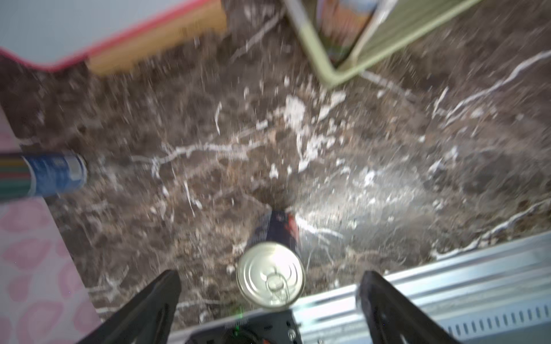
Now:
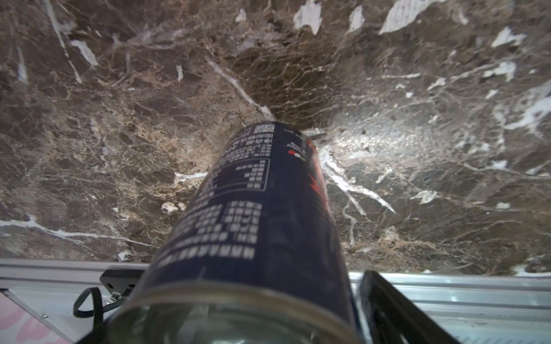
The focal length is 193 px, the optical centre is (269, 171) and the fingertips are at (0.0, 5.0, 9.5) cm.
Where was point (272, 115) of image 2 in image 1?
[270, 207]
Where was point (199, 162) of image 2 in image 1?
[243, 237]
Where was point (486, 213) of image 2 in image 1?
[386, 224]
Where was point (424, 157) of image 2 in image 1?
[339, 206]
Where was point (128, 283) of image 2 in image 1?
[206, 340]
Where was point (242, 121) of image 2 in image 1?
[259, 213]
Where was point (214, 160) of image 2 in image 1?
[249, 234]
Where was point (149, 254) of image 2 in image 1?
[219, 310]
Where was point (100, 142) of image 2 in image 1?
[198, 240]
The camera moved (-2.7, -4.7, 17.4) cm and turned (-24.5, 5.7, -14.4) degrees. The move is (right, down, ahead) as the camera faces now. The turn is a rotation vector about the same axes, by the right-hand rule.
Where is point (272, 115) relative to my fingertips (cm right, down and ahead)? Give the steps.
In image 1: (270, 207)
Lens distortion: small, but non-square pixels can throw off triangulation
Depth ≈ 12.7 cm
Right of the camera ≈ 0.2 cm
Down from the camera ≈ -3.4 cm
Offset = (right, down, depth) - fingertips = (0.2, -3.4, 12.7) - (0.0, 5.0, 9.5) = (0.2, -8.4, 3.2) cm
Would the fingertips close on that exact spot? no
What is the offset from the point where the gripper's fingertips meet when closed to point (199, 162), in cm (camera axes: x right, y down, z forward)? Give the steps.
In image 1: (243, 237)
Lens distortion: small, but non-square pixels can throw off triangulation
Depth ≈ 15.1 cm
Right of the camera = (x - centre x) × depth / focal length = (199 - 269) × 15.1 / 193 = -5.5 cm
Down from the camera = (y - centre y) × depth / focal length = (162 - 171) × 15.1 / 193 = -0.7 cm
Offset = (right, down, depth) - fingertips = (-5.5, -0.7, 15.1) - (0.0, 5.0, 9.5) = (-5.5, -5.7, 5.6) cm
Would the fingertips close on that exact spot? no
